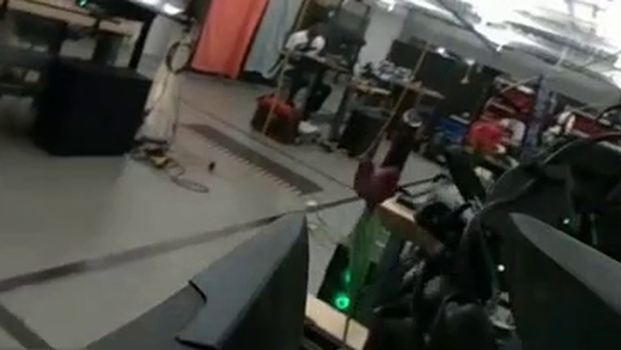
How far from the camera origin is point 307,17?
5635 millimetres

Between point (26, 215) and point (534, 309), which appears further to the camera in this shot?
point (26, 215)

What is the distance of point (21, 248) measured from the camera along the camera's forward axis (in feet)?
8.05

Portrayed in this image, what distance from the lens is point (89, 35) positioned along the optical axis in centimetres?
385.5

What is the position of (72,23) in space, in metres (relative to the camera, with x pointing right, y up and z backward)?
(-1.433, 0.925, -3.438)

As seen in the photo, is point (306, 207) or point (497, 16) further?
point (497, 16)

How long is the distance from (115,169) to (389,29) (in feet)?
10.27

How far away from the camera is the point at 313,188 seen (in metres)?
4.77

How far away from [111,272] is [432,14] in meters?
4.05

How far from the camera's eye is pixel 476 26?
5165 mm

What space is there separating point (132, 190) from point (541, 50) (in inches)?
149.47

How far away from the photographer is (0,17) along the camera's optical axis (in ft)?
10.98

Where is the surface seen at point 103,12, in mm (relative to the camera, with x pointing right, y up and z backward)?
(-1391, 1100, -3813)

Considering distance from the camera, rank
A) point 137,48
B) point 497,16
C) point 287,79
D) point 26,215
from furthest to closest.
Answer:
point 287,79 > point 497,16 > point 137,48 > point 26,215

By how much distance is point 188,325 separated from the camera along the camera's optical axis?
6.5cm

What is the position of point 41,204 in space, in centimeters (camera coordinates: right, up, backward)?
(-132.9, -14.0, -288.7)

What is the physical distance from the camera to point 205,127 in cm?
532.2

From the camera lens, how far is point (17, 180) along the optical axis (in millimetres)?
3042

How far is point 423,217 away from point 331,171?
4928 millimetres

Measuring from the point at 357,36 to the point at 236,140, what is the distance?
1.63m

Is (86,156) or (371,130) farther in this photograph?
(371,130)

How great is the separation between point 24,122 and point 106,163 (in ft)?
2.25

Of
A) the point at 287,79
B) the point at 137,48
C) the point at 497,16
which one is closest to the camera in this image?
the point at 137,48
